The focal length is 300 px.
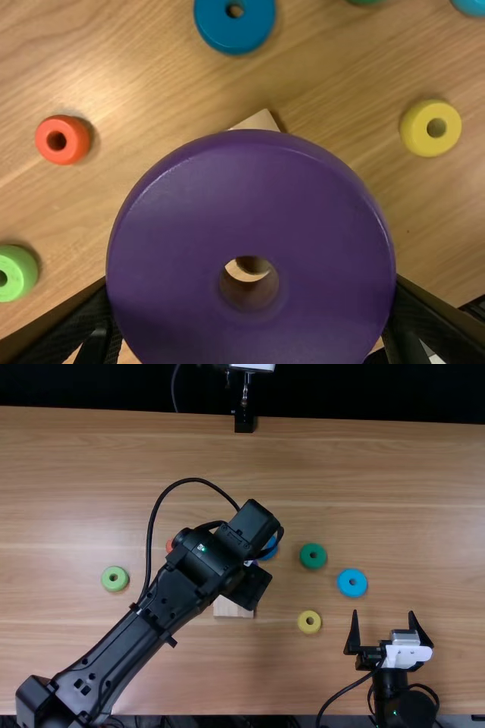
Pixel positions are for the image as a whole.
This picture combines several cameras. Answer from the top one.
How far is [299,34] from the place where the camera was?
25.8cm

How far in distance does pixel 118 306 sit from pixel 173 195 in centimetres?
3.4

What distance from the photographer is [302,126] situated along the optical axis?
0.889 feet

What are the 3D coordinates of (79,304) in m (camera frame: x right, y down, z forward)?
(-0.038, 0.028, 0.067)

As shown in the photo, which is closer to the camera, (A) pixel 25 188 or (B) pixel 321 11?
(B) pixel 321 11

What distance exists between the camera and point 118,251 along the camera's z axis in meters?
0.075

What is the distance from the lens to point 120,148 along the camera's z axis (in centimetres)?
27.3

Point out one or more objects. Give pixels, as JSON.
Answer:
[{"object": "round orange ring", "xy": [74, 141]}]

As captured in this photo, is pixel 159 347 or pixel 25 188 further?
pixel 25 188

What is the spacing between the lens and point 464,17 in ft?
0.841

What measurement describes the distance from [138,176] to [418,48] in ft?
0.913

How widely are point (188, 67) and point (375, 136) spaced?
181 millimetres

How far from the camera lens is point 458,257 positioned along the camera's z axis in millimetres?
293

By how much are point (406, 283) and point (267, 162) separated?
47 mm

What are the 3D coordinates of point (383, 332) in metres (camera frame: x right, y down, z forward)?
(0.039, 0.043, 0.084)

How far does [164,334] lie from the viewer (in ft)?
0.260

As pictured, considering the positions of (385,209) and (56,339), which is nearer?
(56,339)

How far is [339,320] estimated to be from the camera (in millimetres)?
80
